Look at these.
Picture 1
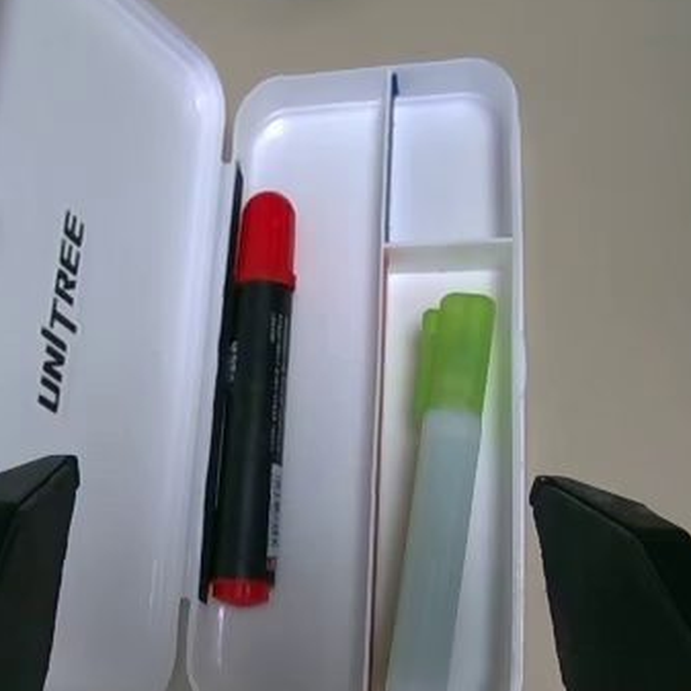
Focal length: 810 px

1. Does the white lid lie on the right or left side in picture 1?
Left.
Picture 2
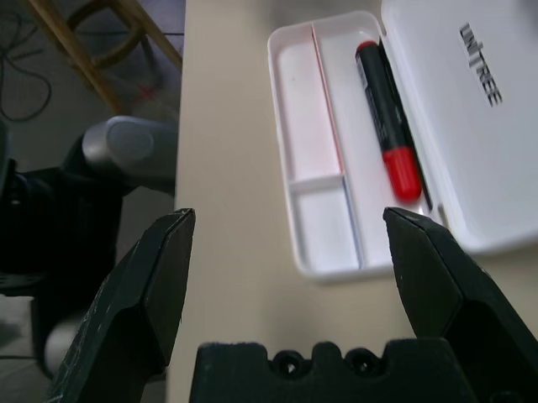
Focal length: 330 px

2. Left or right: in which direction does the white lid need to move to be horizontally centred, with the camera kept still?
Left.
